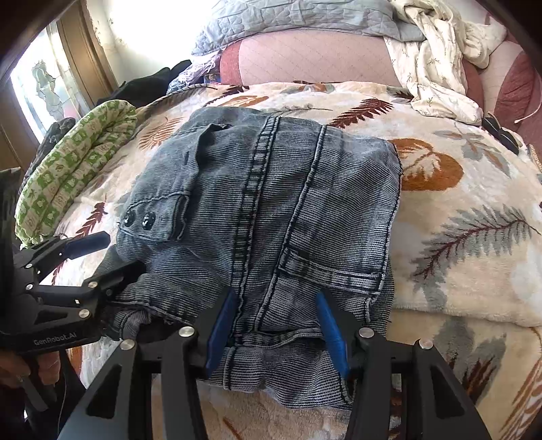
less depth (the spot at (420, 222) vs the spot at (116, 315)) = spot at (116, 315)
less depth (the spot at (422, 332) vs the spot at (257, 119)) = spot at (422, 332)
less depth (the spot at (381, 226) vs the spot at (324, 351)) = spot at (324, 351)
the spot at (307, 314) camera depth (inches) = 4.3
distance from the spot at (307, 314) to the spot at (422, 332) (inches) = 3.2
the spot at (420, 222) distance from the spot at (381, 226) (inches) = 3.0
